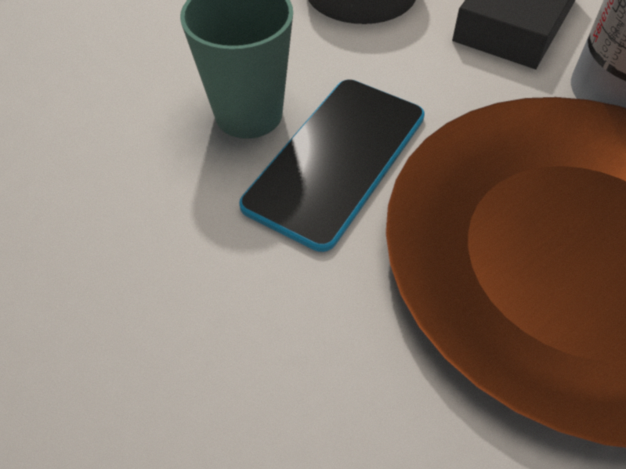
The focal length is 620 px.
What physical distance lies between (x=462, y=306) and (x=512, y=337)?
0.03 metres

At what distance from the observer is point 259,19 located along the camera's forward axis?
0.46m

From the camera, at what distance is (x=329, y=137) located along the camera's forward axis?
0.47 m

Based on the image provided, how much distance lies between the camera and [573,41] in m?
0.55

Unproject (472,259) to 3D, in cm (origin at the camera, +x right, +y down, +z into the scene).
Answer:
(10.6, 1.7, 41.5)

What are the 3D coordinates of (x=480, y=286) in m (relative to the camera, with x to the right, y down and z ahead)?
(0.108, 0.033, 0.403)

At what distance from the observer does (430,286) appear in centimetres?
39.1

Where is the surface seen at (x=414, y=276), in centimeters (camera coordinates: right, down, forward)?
(6.3, 2.7, 39.2)

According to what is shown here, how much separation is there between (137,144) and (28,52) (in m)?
0.16

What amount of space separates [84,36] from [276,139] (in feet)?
0.72

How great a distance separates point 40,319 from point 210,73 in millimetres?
197

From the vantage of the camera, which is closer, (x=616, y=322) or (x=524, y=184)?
(x=616, y=322)

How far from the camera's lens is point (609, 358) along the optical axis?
1.226 feet

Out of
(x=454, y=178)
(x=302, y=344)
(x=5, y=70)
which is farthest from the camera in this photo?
(x=5, y=70)

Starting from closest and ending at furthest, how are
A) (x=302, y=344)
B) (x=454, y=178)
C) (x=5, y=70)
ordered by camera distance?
(x=302, y=344) < (x=454, y=178) < (x=5, y=70)

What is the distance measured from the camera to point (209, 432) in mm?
353

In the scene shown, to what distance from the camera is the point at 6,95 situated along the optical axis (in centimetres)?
51.5

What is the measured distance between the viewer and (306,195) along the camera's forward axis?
442mm

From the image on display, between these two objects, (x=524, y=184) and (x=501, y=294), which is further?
(x=524, y=184)

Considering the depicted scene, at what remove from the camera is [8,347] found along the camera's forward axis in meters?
0.38

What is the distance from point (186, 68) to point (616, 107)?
0.35 metres

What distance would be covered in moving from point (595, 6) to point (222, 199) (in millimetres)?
400
